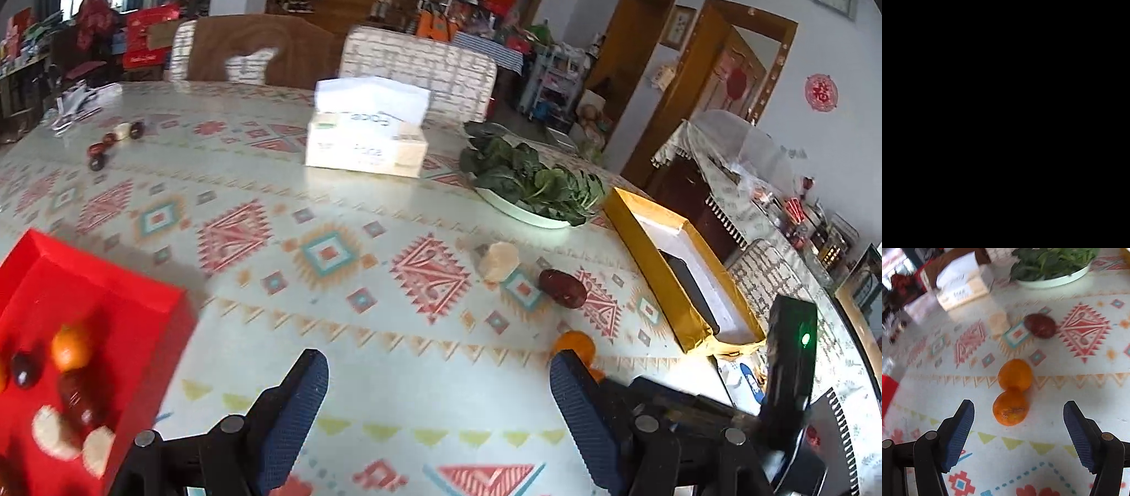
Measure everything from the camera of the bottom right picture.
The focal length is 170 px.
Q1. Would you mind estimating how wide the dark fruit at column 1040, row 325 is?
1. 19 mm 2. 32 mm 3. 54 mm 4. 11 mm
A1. 2

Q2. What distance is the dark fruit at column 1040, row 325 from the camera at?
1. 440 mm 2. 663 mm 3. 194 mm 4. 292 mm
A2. 3

